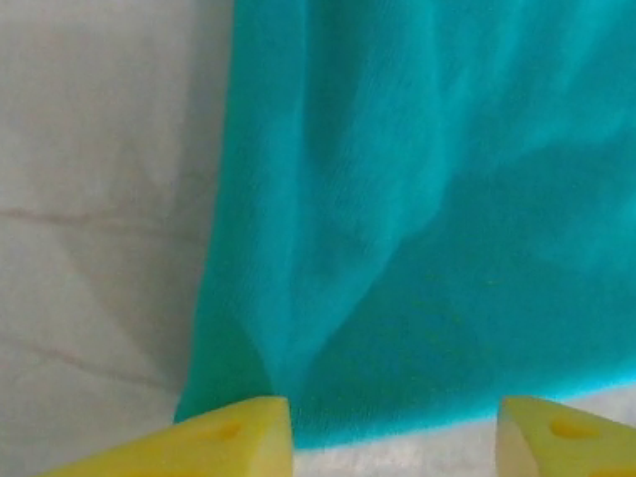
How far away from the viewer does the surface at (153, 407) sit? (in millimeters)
Looks like 108 mm.
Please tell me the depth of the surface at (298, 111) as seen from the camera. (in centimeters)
Around 10.2 cm.
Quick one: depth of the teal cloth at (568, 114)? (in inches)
It's 4.7 in away.
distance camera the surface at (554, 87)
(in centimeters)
Its depth is about 11.7 cm.
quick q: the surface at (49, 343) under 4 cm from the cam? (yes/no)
no
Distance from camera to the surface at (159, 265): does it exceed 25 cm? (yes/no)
no
